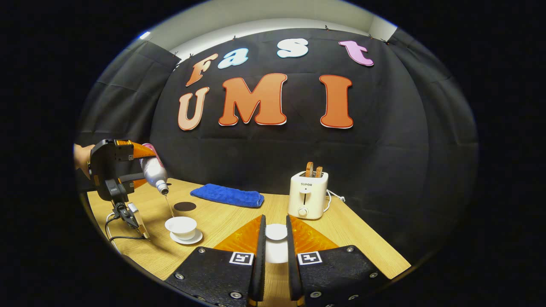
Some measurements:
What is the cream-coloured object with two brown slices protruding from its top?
It is a toaster holding two slices of bread.
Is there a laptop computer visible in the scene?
No, there is not.
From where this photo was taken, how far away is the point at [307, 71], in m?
approximately 0.505 meters
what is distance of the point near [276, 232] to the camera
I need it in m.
approximately 0.112 meters
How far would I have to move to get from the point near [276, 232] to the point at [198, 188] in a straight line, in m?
approximately 0.640 meters
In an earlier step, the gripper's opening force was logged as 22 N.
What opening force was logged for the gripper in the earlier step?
22 N
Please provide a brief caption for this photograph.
Robotic grippers at a wooden tabletop
